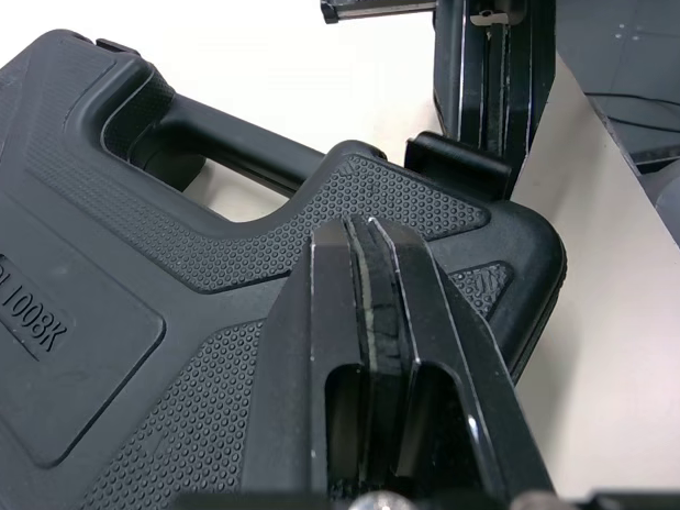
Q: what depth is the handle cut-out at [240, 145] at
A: about 164 mm
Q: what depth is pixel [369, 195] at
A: about 114 mm
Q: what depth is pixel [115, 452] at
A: about 95 mm
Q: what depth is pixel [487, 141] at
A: about 116 mm
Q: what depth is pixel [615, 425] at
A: about 117 mm
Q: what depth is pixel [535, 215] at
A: about 104 mm
